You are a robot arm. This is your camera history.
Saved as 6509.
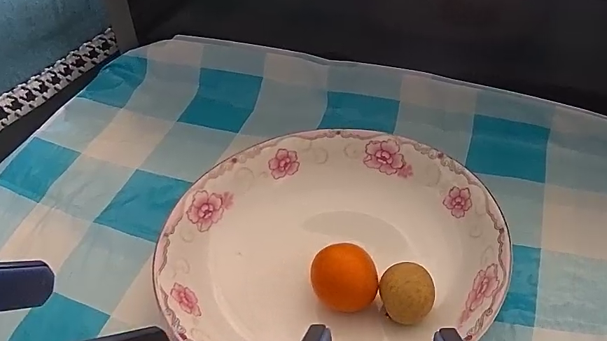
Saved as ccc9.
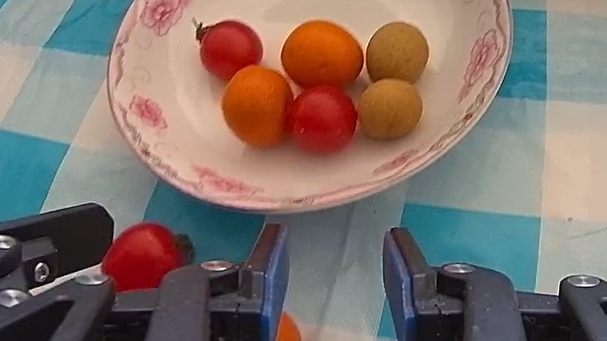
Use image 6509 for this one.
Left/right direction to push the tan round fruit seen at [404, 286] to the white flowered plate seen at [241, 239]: left.
